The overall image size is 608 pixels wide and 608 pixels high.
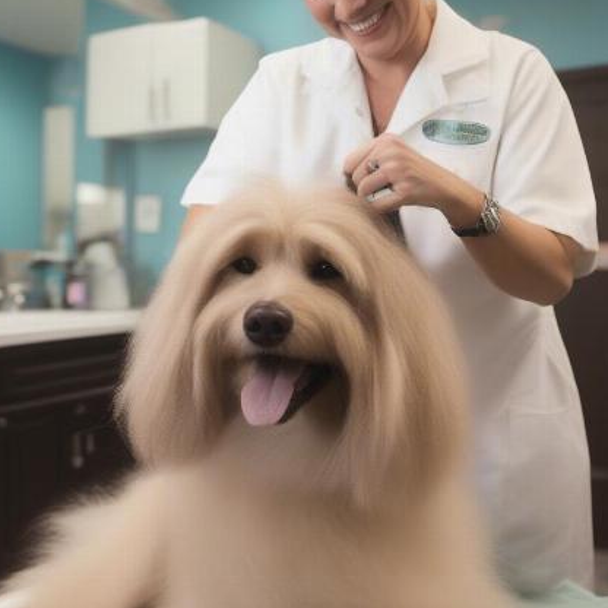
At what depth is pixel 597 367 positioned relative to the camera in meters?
4.54

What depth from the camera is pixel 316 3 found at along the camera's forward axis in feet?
3.79

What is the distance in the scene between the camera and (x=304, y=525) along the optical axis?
0.84 metres

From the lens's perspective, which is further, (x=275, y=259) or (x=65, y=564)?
(x=65, y=564)

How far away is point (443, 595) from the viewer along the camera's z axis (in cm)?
85

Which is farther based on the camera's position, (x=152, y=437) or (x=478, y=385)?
(x=478, y=385)

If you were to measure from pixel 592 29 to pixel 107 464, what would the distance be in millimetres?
2981

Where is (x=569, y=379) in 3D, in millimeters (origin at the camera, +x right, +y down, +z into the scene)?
(378, 107, 1332)

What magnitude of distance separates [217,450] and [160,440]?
0.18ft

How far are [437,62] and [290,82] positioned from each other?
0.21m

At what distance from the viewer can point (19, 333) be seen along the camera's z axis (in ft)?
9.16

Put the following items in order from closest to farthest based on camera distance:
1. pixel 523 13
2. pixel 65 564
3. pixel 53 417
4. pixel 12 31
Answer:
pixel 65 564 < pixel 53 417 < pixel 12 31 < pixel 523 13

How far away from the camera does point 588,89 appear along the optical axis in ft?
14.6

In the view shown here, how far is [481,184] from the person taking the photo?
1.18 meters

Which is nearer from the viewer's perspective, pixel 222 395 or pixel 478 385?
pixel 222 395

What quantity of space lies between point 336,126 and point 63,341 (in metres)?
1.98

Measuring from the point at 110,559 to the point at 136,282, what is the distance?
11.5 feet

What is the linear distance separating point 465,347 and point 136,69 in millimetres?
3338

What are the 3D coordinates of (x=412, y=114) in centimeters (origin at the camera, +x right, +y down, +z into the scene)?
(14, -24, 118)

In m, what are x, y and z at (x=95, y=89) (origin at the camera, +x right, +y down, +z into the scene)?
(-0.94, -0.97, 4.23)

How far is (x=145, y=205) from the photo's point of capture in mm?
4483

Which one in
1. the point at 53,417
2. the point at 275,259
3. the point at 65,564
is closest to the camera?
the point at 275,259

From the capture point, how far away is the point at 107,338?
3208 millimetres
